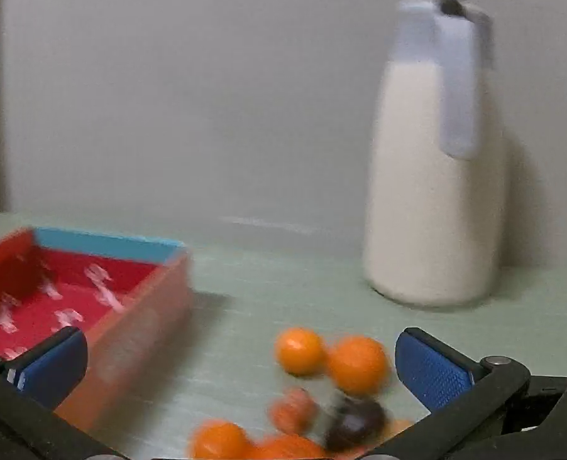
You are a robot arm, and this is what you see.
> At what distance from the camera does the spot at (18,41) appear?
62.1 centimeters.
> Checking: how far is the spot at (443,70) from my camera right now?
31.4 centimeters.
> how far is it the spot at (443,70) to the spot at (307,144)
25.7 centimeters.
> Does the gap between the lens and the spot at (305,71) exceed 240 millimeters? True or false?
True.
